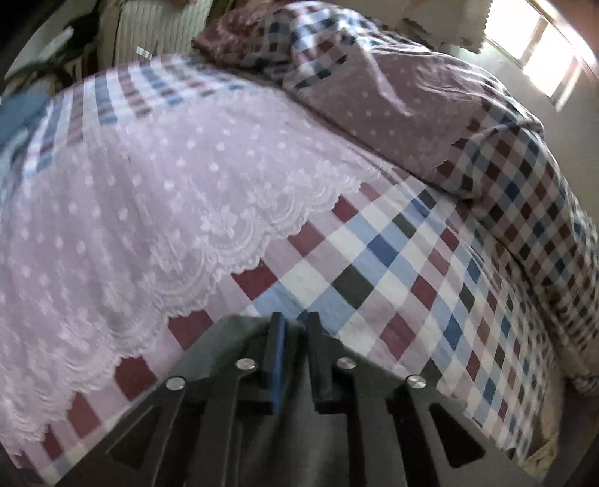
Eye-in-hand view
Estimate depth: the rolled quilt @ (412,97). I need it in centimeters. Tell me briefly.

From where the picture was taken, the rolled quilt @ (412,97) is about 24 centimeters away.

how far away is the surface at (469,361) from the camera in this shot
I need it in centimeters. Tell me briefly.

From the viewpoint of this photo, the surface at (469,361) is 15 centimeters away.

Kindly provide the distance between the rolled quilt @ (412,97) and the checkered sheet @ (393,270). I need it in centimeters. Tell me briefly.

The distance separating the rolled quilt @ (412,97) and the checkered sheet @ (393,270) is roughly 27 centimeters.

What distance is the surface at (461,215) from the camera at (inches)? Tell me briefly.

The surface at (461,215) sits 10 inches from the camera.

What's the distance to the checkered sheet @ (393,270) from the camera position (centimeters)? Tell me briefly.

Along the camera's viewing axis, the checkered sheet @ (393,270) is 17 centimeters out.

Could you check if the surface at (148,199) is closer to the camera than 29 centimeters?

Yes.

